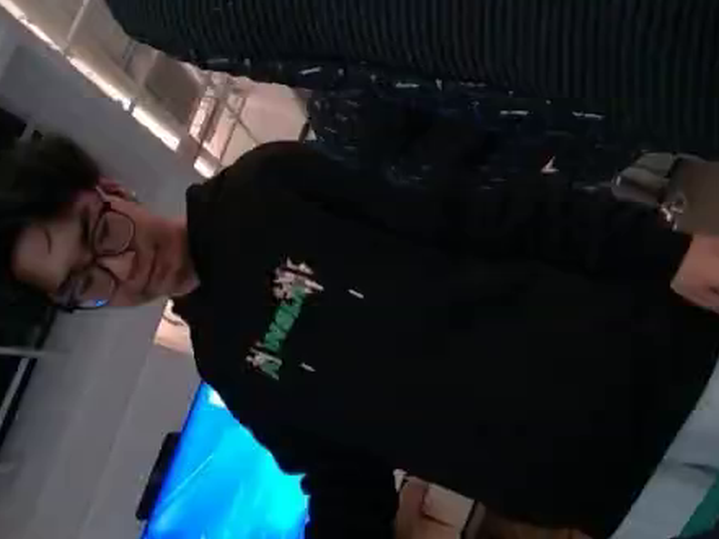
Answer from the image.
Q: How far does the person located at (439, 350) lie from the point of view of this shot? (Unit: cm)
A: 68
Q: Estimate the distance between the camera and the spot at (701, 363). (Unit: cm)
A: 66
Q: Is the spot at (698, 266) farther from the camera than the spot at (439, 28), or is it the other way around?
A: spot at (698, 266)
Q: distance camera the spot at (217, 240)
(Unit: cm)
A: 76
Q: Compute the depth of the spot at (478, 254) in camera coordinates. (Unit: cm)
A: 70
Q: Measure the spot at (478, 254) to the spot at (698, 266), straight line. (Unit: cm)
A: 23
